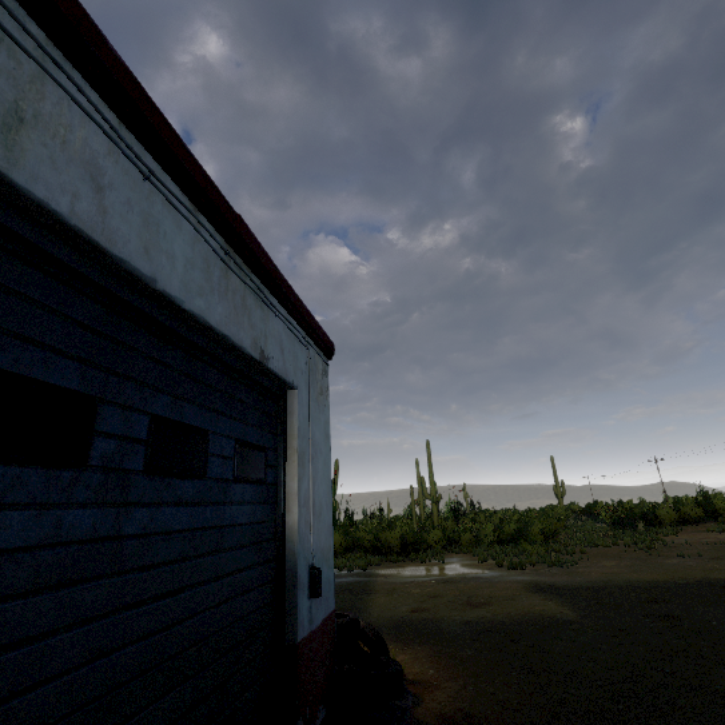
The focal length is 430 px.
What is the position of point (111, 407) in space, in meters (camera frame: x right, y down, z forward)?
(-1.32, 0.23, 2.26)

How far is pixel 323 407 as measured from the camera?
226 inches

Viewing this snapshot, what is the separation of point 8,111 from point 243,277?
207 centimetres

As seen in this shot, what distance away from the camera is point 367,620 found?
9.43m

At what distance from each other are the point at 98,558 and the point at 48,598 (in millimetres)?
273

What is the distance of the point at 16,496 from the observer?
1723 mm

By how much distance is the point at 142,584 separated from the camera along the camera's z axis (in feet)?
7.76

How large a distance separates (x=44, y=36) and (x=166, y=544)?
2647mm

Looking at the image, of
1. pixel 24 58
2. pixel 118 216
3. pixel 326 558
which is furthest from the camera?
pixel 326 558

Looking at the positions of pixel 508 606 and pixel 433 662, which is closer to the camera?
pixel 433 662

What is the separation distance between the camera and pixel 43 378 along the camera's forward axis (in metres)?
1.88

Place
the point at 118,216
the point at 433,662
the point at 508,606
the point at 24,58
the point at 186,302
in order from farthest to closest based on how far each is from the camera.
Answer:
the point at 508,606
the point at 433,662
the point at 186,302
the point at 118,216
the point at 24,58

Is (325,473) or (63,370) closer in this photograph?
(63,370)

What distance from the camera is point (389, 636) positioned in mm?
8129

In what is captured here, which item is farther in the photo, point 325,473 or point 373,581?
point 373,581

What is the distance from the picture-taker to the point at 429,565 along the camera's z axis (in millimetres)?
20235

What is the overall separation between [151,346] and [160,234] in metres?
0.68

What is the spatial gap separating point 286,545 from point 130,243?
10.4 ft

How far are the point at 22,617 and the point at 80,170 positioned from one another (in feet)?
6.28

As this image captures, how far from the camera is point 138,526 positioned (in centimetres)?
238

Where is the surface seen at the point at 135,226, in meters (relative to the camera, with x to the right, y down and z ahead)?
(-1.25, -0.76, 2.31)

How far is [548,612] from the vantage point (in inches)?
356

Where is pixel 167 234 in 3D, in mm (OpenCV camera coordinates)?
(-1211, -800, 2603)
